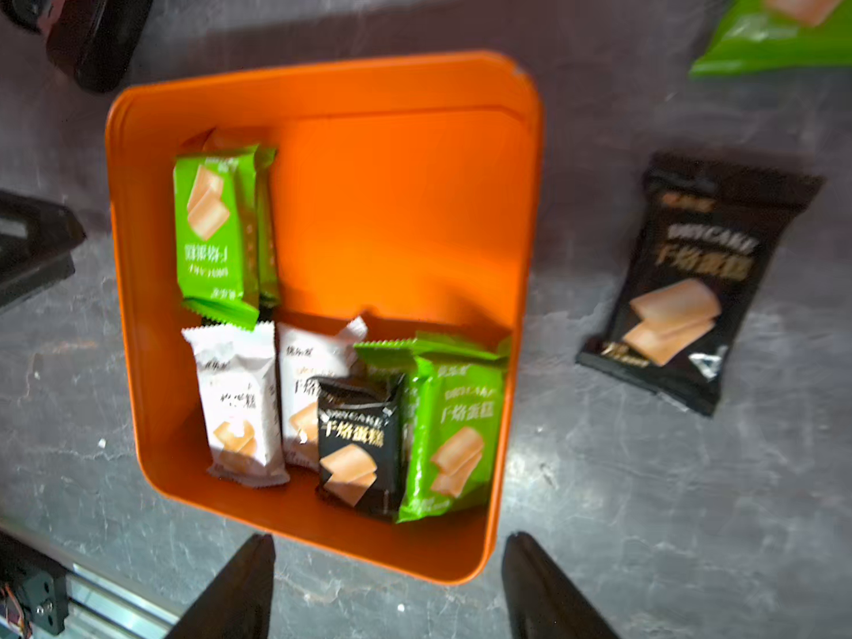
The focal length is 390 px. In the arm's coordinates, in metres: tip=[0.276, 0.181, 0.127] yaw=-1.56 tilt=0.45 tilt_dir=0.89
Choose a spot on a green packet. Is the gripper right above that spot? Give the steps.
Green packet: pixel (454, 394)
Spot straight below the gripper: (452, 428)
Error right in the image ~ 0.000 m
Error up in the image ~ 0.014 m
Image right, in the arm's axes = (cos(yaw), sin(yaw)) = (cos(-1.56), sin(-1.56)) = (0.011, -1.000)
Image up, in the arm's axes = (-sin(yaw), cos(yaw)) = (1.000, 0.011)
Move = error right * image right + error up * image up = 0.000 * (0.011, -1.000) + 0.014 * (1.000, 0.011) = (0.014, 0.000) m
Target = tip + move = (0.276, 0.181) + (0.014, 0.000) = (0.290, 0.181) m
Length of the move = sqrt(0.014**2 + 0.000**2) = 0.014 m
Lined up (within 0.02 m)? 0.014 < 0.02, so yes
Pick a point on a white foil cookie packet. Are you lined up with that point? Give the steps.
White foil cookie packet: pixel (235, 354)
Spot straight below the gripper: (452, 428)
Error right in the image ~ -0.121 m
Error up in the image ~ 0.021 m
Image right, in the arm's axes = (cos(yaw), sin(yaw)) = (cos(-1.56), sin(-1.56)) = (0.011, -1.000)
Image up, in the arm's axes = (-sin(yaw), cos(yaw)) = (1.000, 0.011)
Move = error right * image right + error up * image up = -0.121 * (0.011, -1.000) + 0.021 * (1.000, 0.011) = (0.020, 0.121) m
Target = tip + move = (0.276, 0.181) + (0.020, 0.121) = (0.296, 0.302) m
Length of the move = sqrt(0.020**2 + 0.121**2) = 0.123 m
Lined up (within 0.02 m)? 0.123 >= 0.02, so no
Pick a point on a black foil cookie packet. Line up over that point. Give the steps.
Black foil cookie packet: pixel (722, 210)
Spot straight below the gripper: (452, 428)
Error right in the image ~ 0.093 m
Error up in the image ~ 0.086 m
Image right, in the arm's axes = (cos(yaw), sin(yaw)) = (cos(-1.56), sin(-1.56)) = (0.011, -1.000)
Image up, in the arm's axes = (-sin(yaw), cos(yaw)) = (1.000, 0.011)
Move = error right * image right + error up * image up = 0.093 * (0.011, -1.000) + 0.086 * (1.000, 0.011) = (0.087, -0.092) m
Target = tip + move = (0.276, 0.181) + (0.087, -0.092) = (0.363, 0.089) m
Length of the move = sqrt(0.087**2 + (-0.092)**2) = 0.127 m
Lined up already (within 0.02 m)? 0.127 >= 0.02, so no
